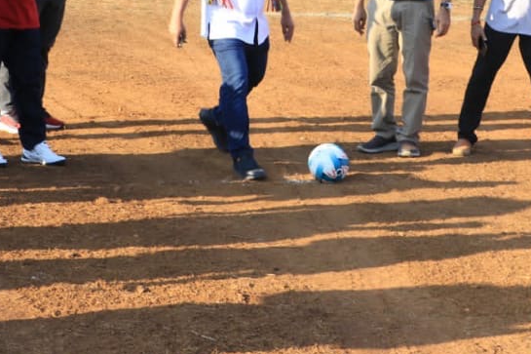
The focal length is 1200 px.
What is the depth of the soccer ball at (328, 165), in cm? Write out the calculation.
Opposite edges: (307, 162), (349, 162)
True span ≈ 28.0 cm
Span in the image = 349 - 307 = 42 px
Depth = focal length * true span / span in the image = 1200 * 28.0 / 42 = 800.0 cm
